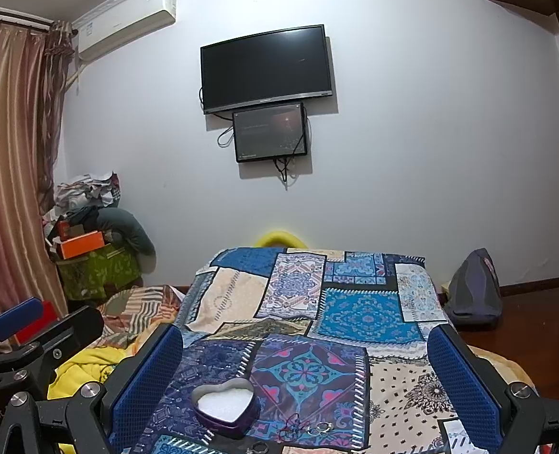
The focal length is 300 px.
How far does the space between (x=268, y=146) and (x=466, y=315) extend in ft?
4.470

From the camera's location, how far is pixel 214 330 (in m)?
0.708

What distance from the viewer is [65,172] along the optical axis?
1.941 metres

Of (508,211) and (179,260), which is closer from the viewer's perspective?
(508,211)

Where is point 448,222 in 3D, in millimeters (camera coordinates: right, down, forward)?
(970, -37, 1513)

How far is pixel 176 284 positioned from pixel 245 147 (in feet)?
3.402

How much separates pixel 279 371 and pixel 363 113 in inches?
56.14

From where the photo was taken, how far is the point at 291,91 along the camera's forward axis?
1.468 meters

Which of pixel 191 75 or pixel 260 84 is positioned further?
pixel 191 75

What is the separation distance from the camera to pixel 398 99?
142.9 centimetres

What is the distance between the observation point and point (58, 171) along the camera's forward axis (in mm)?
1862

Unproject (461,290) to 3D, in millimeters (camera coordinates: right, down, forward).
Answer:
(977, 335, 1354)

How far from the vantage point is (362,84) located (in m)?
1.453

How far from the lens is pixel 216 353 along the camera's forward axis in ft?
1.671

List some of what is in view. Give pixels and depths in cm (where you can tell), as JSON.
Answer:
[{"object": "dark bag", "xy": [475, 288], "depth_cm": 129.7}, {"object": "thin chain", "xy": [293, 426]}]

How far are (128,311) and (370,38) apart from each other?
1.871 meters

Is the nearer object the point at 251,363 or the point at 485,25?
the point at 251,363

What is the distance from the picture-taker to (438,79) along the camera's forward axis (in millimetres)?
1351
